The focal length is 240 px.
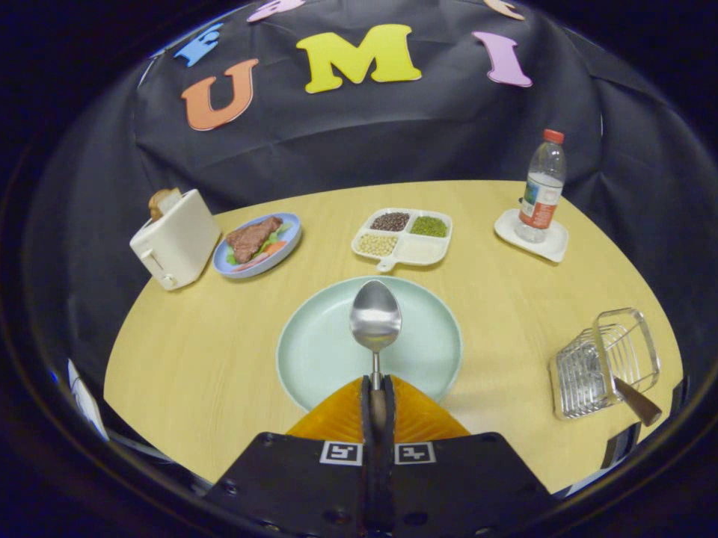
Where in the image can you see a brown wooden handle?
(638,402)

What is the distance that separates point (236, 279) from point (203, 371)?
0.681 feet

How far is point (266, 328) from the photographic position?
0.312 meters

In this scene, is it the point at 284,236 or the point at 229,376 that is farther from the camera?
the point at 284,236

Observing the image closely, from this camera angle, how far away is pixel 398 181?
0.754 m

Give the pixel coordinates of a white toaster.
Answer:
(175, 237)

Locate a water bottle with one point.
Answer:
(543,188)

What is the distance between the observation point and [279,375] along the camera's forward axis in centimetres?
22.4

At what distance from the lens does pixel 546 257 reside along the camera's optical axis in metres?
0.310

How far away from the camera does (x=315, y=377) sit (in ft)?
0.786

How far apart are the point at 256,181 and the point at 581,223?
38.54 inches

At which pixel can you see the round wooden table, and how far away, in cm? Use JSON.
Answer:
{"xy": [200, 351], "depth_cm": 28.7}

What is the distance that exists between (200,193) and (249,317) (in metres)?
0.725

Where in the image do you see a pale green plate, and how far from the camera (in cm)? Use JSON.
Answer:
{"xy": [320, 351], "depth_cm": 26.7}

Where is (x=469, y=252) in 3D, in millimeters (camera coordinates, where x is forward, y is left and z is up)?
(370, -182, 32)

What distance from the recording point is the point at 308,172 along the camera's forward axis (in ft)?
2.392

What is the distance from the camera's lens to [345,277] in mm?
372

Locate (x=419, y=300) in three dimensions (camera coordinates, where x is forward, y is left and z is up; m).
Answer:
(0.292, -0.075, -0.044)

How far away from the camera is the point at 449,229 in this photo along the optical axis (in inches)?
15.93

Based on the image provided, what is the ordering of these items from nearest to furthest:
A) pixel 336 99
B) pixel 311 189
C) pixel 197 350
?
pixel 197 350, pixel 336 99, pixel 311 189

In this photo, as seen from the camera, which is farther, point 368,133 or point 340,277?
point 368,133

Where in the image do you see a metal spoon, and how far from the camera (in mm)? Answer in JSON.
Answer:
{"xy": [375, 317], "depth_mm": 159}

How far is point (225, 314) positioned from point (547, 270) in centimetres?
52.8
